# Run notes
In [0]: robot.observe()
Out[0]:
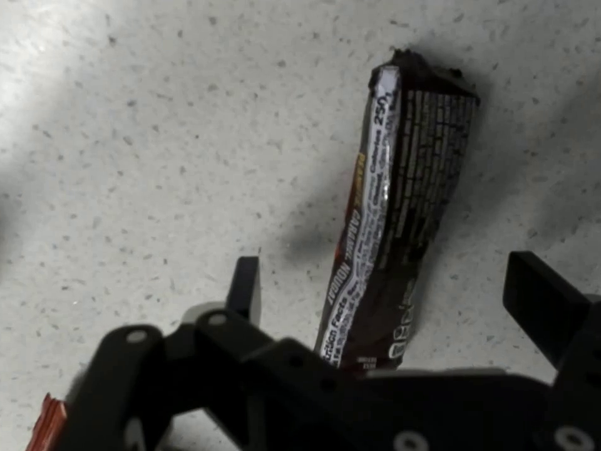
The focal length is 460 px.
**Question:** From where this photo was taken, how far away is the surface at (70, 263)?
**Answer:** 17.7 cm

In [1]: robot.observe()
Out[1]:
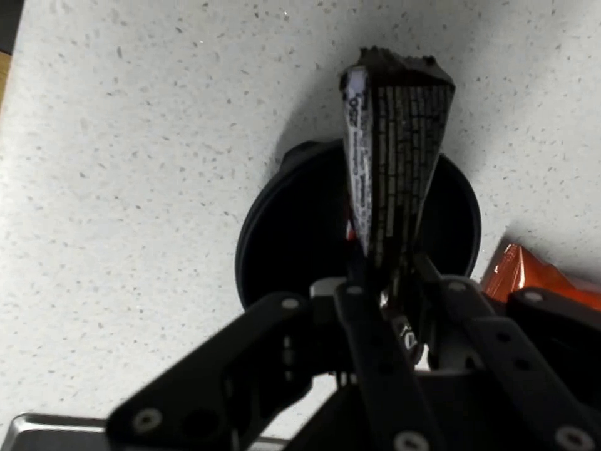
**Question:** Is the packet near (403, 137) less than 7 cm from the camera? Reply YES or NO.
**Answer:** NO

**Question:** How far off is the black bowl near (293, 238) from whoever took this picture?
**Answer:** 21.1 cm

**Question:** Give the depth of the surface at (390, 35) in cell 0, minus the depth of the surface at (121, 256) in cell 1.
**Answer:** -10.2 cm

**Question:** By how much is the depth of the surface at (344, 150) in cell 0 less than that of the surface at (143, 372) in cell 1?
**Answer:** 12.8 cm

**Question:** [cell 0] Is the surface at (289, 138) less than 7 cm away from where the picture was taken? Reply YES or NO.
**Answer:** NO

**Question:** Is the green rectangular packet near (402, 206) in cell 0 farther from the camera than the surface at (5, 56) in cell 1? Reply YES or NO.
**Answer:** NO

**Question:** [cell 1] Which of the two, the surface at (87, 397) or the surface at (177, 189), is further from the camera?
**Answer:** the surface at (87, 397)

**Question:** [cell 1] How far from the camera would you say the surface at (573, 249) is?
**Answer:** 33.5 cm

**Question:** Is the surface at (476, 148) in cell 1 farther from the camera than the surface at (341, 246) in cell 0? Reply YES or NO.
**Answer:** YES

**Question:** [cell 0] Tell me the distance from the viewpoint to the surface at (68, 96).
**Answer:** 15.3 cm

